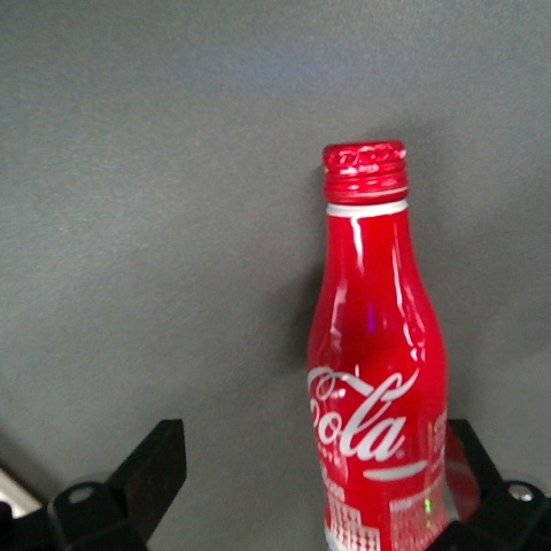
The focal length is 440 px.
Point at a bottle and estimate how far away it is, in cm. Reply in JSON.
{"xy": [377, 372], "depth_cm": 13.8}
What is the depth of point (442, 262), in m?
0.180
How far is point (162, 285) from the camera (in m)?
0.179
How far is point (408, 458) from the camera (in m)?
0.148
